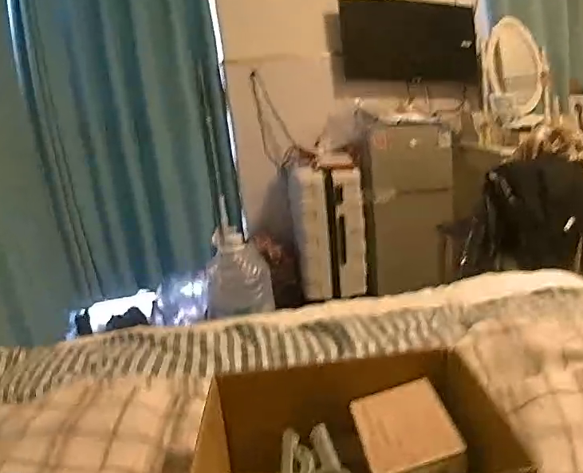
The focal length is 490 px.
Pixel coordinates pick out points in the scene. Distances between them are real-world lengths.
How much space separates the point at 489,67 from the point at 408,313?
2.165 metres

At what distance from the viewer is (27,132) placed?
2.020 meters

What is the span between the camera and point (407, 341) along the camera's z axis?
1.895 ft

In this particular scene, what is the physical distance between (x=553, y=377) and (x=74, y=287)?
2.334 meters

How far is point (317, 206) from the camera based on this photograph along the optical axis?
2052 mm

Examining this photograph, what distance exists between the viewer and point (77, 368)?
565 millimetres

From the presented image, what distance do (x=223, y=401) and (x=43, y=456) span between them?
0.588 feet

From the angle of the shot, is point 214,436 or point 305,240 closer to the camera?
point 214,436

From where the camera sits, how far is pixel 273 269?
7.234ft

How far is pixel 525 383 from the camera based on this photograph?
457 mm

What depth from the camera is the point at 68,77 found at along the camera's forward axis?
2155 mm

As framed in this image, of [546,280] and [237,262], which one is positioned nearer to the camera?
[546,280]

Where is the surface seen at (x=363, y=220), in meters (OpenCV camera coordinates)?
(0.306, -0.071, 2.095)

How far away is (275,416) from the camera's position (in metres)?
0.412

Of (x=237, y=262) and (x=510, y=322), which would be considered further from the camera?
(x=237, y=262)

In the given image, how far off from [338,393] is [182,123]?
2111mm

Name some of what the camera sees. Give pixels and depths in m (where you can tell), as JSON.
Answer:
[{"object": "small brown carton", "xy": [407, 435], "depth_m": 0.353}, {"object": "water jug", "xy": [240, 276]}]

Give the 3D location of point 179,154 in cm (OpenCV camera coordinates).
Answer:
(-53.8, -41.3, 235.4)
